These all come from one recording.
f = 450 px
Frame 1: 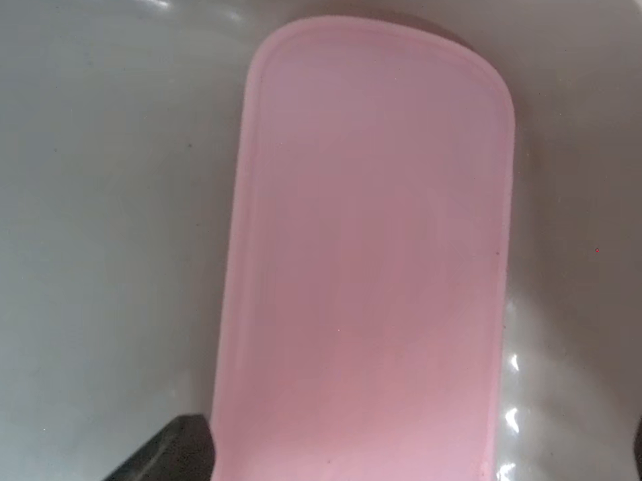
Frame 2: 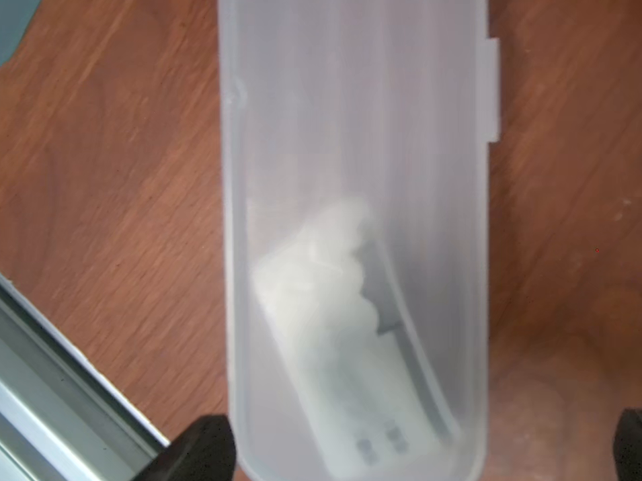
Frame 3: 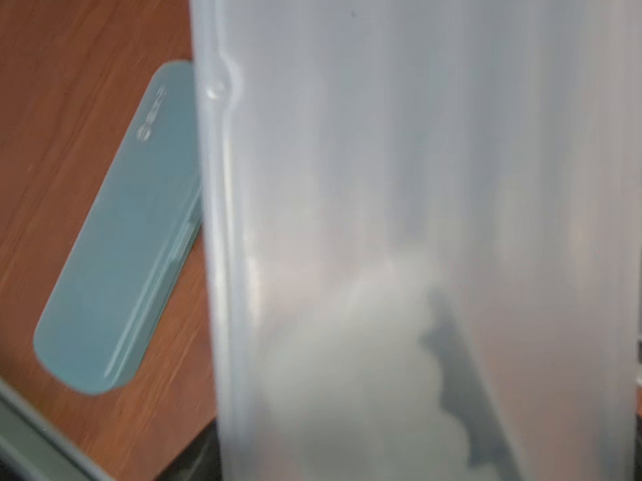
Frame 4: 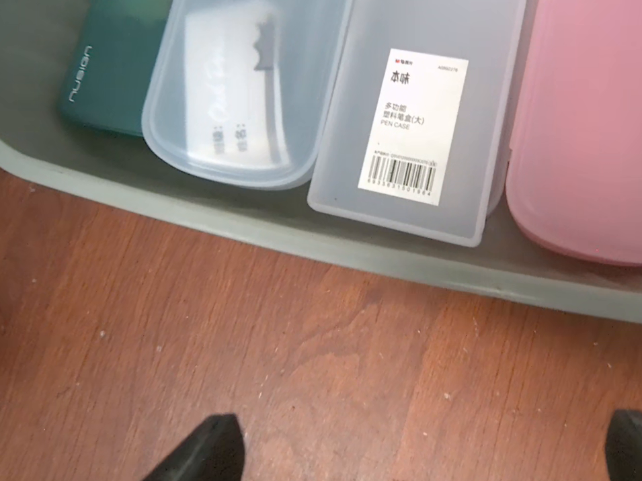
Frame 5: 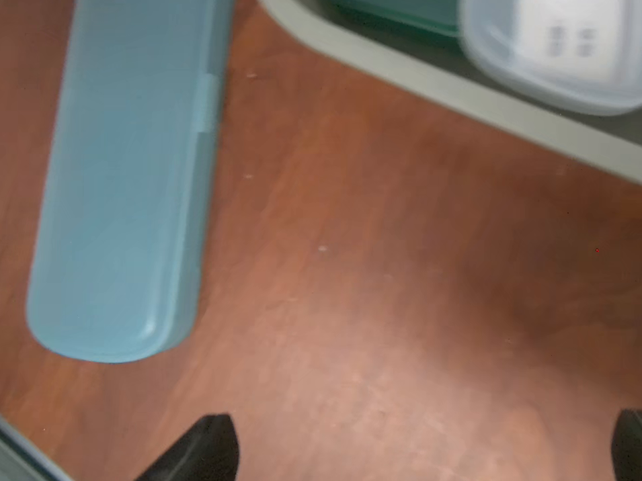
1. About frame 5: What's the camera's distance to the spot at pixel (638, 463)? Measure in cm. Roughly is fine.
around 8 cm
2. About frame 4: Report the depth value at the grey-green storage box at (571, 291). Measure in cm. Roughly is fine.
around 14 cm
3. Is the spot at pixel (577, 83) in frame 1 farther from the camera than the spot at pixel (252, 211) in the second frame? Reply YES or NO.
NO
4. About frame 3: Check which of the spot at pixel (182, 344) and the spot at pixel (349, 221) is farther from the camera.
the spot at pixel (182, 344)
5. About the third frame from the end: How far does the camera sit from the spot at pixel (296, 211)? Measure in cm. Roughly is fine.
around 8 cm
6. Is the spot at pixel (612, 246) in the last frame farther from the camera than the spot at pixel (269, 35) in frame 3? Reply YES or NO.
YES
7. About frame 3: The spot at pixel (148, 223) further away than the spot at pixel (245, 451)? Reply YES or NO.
YES
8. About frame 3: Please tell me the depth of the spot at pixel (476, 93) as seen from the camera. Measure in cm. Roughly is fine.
around 7 cm
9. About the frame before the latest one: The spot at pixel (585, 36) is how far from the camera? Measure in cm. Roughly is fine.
around 16 cm
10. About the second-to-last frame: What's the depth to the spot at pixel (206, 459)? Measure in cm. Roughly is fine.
around 9 cm
